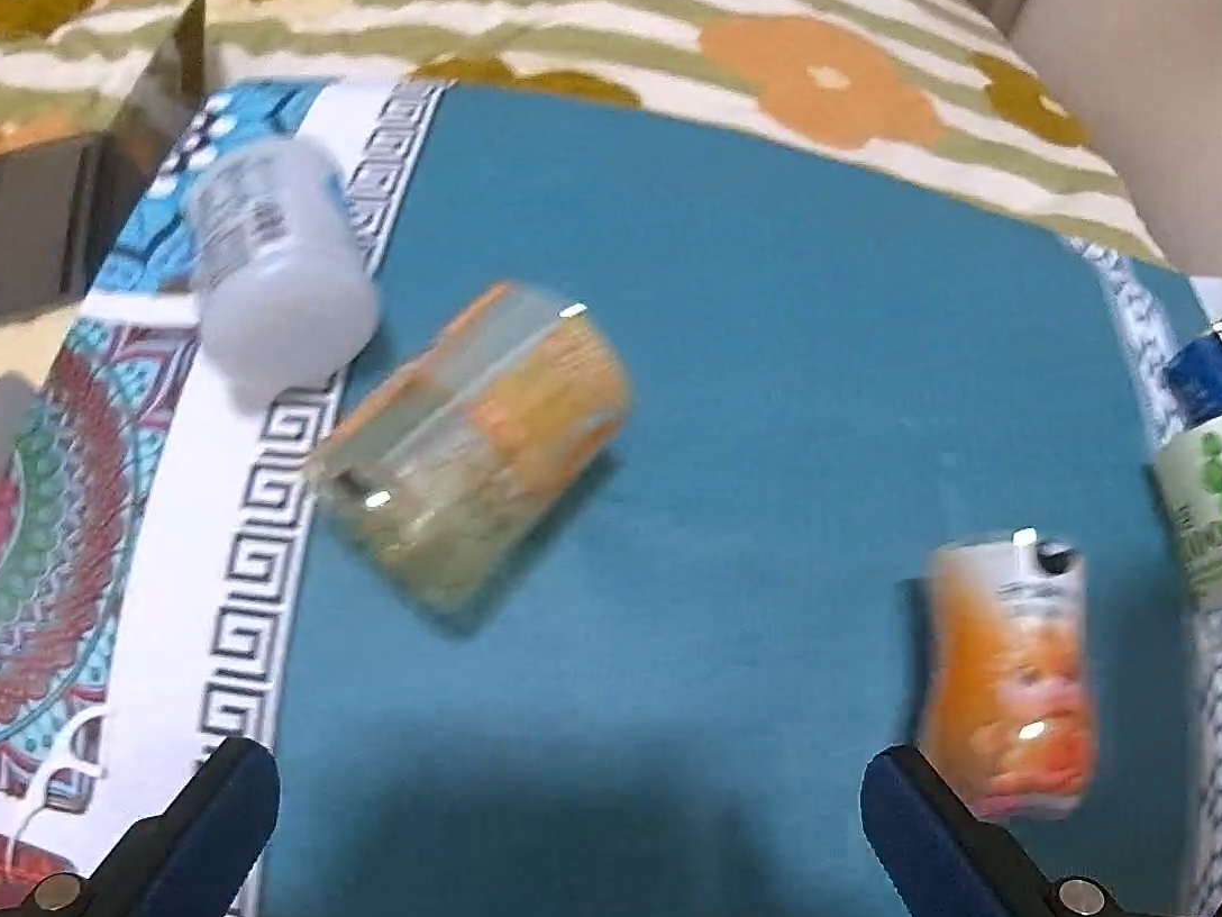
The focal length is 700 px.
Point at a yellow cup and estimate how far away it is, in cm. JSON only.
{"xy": [473, 456], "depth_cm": 16.8}
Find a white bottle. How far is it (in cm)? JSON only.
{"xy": [276, 254], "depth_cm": 17.6}
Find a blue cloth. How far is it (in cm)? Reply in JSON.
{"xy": [748, 333], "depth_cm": 25.7}
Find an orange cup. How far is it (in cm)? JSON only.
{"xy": [1012, 698], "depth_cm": 16.8}
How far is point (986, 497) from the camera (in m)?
0.25
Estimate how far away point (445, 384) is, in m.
0.17
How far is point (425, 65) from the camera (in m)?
0.55
